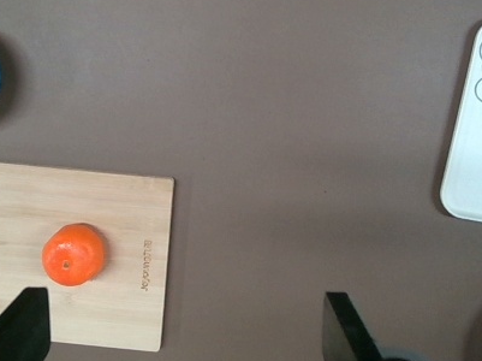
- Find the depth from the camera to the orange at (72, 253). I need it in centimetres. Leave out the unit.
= 56.0
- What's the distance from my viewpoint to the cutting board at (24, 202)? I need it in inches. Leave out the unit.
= 24.1
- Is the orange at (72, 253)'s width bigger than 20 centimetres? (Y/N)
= N
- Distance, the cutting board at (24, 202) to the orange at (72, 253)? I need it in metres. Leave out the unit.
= 0.109
